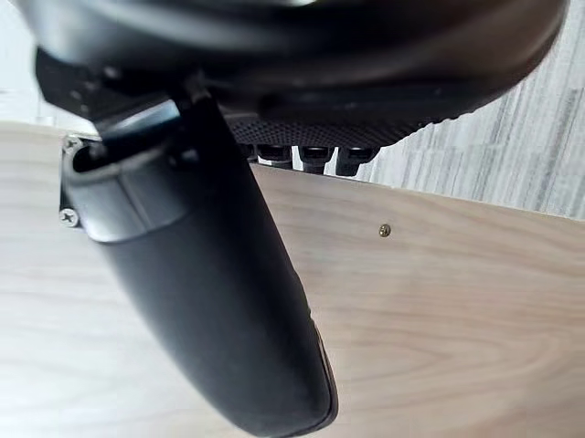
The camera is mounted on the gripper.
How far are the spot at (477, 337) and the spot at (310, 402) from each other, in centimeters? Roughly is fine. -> ~19 cm
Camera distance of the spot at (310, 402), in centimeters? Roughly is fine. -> ~7 cm
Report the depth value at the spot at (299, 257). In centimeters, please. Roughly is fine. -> ~16 cm
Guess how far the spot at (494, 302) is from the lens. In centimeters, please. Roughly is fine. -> ~21 cm
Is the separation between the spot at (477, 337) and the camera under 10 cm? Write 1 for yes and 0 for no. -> 0
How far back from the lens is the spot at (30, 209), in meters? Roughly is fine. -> ~0.12 m
